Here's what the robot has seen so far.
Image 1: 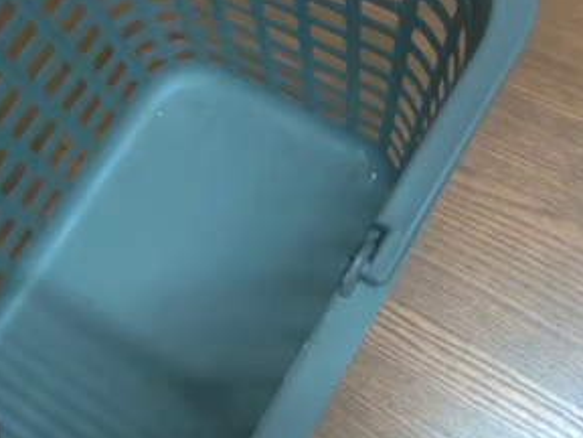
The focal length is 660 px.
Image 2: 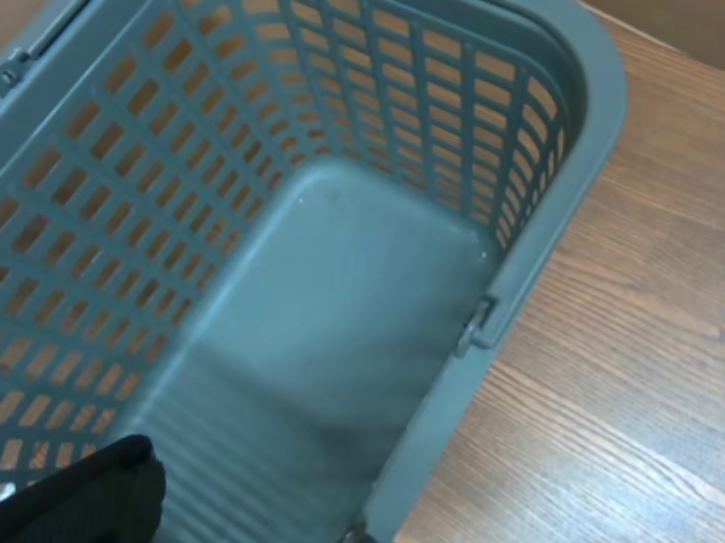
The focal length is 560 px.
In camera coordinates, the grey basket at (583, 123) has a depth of 8 inches.
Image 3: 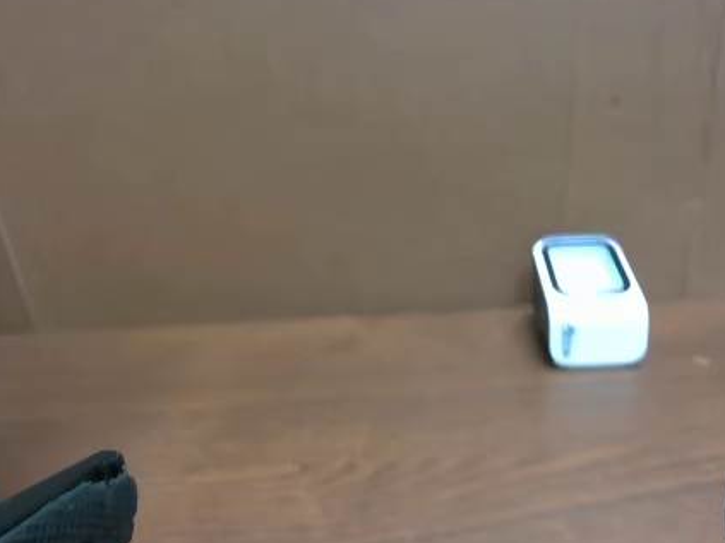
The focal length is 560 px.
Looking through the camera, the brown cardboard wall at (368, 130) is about 23 inches away.
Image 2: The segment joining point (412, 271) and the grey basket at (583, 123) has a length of 11 inches.
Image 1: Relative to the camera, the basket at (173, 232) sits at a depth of 19 inches.
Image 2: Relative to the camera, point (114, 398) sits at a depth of 18 inches.
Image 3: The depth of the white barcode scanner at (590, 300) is 19 inches.
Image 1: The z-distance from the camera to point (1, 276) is 18 inches.
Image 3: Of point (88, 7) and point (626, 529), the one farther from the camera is point (88, 7).
